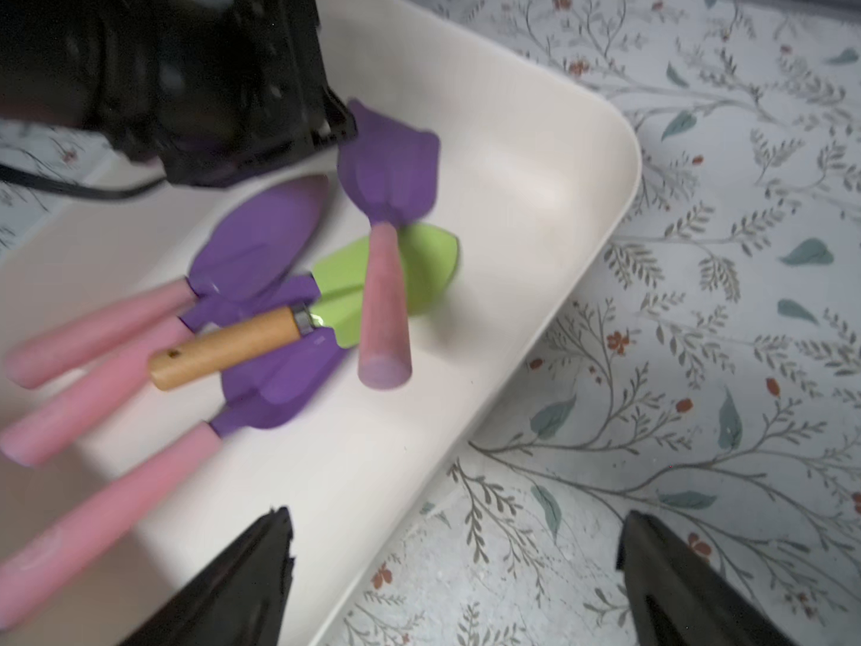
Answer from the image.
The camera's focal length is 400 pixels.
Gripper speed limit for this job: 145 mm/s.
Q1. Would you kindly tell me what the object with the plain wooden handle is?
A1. A small green shovel

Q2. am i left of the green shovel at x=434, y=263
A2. nope

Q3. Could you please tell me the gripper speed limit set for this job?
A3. The gripper speed limit is 145 mm/s.

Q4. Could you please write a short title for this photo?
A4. Toy shovels in a bin

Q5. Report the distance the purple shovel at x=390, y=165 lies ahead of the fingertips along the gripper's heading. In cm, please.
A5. 22.0 cm

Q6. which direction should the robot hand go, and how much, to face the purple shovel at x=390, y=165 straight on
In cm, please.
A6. 5.1 cm left, 4.9 cm up

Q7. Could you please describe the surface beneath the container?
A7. It is a pale surface printed with leafy vines and small reddish flowers.

